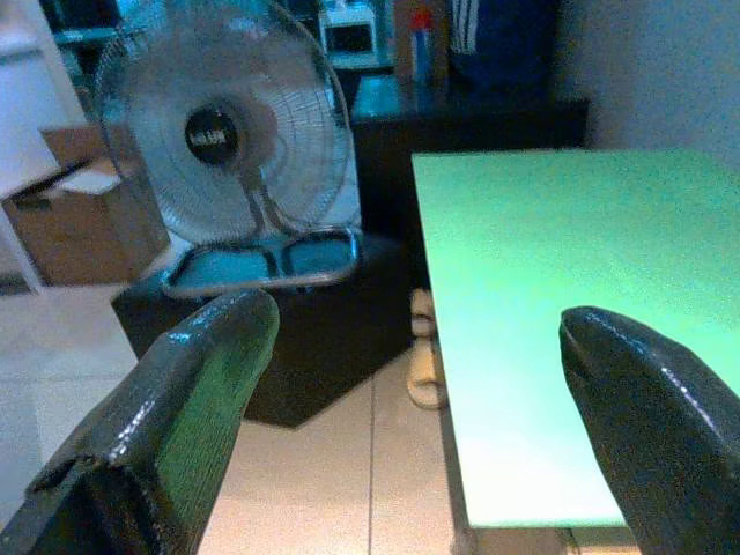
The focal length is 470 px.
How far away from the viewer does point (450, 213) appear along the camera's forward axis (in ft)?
1.83

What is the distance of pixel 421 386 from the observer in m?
0.97

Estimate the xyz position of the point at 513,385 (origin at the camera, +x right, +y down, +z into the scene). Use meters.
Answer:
(0.097, 0.073, 0.323)

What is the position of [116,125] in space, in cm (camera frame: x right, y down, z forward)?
(-42.2, -25.3, 75.6)

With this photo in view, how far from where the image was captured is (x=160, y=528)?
6.3cm

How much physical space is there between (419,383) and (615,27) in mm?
788

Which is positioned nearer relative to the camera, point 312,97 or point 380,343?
point 312,97

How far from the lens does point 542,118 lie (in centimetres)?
98.2

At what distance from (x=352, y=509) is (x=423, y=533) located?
12.8cm

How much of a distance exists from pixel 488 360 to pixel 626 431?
27.2cm

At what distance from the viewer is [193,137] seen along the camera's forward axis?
0.73 metres

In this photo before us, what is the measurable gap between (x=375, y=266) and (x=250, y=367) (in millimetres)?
811

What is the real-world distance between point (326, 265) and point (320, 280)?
0.06 meters

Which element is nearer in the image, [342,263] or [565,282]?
[565,282]

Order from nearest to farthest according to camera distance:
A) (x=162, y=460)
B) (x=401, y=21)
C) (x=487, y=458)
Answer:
(x=162, y=460) < (x=487, y=458) < (x=401, y=21)

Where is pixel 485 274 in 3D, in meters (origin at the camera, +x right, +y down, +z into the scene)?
(0.104, -0.005, 0.441)

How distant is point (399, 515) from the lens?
790 mm

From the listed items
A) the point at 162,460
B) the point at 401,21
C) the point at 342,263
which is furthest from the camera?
the point at 401,21

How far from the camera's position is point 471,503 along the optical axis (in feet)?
0.83

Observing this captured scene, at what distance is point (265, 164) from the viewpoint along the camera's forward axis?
835 millimetres

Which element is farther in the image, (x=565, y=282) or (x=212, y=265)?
(x=212, y=265)

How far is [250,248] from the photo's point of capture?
94.5 centimetres

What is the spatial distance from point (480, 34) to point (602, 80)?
12.49 inches
